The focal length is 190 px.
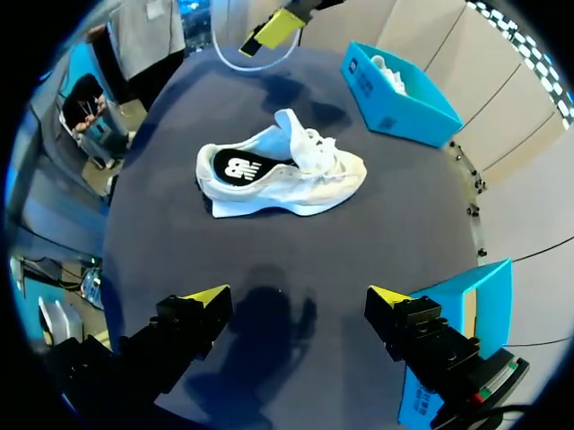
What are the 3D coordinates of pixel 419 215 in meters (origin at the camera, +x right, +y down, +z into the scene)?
(0.275, -0.011, 0.375)

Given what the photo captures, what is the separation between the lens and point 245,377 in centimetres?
22.7

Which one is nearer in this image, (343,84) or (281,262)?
(281,262)

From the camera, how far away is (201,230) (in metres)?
0.295

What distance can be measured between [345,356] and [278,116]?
1.280 ft

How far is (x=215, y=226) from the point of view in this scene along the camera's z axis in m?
0.302

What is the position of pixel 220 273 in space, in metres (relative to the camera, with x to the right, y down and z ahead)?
(-0.129, 0.087, 0.279)

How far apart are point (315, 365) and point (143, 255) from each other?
1.206 ft

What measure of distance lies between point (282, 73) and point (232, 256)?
57.0 cm

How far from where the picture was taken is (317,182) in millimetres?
282

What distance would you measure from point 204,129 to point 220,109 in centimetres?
7.6

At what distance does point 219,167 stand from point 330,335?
1.021 feet

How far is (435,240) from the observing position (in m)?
0.363

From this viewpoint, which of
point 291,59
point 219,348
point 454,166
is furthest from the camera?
point 291,59

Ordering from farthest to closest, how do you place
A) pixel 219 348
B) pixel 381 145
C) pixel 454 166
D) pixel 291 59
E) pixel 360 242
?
pixel 291 59 > pixel 454 166 > pixel 381 145 > pixel 360 242 > pixel 219 348

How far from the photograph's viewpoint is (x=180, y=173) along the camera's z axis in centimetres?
32.0

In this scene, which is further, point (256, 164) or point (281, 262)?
point (281, 262)

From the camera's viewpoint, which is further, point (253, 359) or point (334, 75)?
point (334, 75)

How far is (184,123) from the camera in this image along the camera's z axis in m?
0.360

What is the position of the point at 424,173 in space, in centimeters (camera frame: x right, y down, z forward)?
(34.0, -12.8, 42.4)

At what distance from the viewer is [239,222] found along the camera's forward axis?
0.310m

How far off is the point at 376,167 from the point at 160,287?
0.501m

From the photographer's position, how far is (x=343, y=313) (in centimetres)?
28.9
